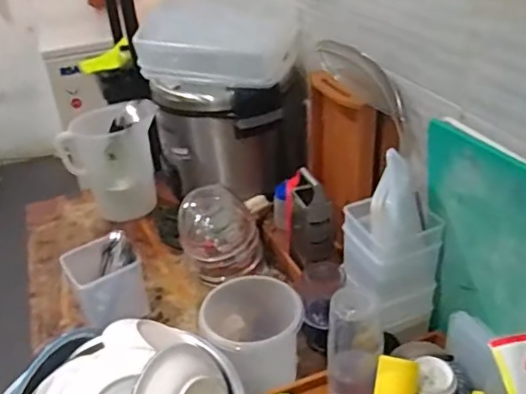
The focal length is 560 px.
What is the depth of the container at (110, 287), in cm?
118.4
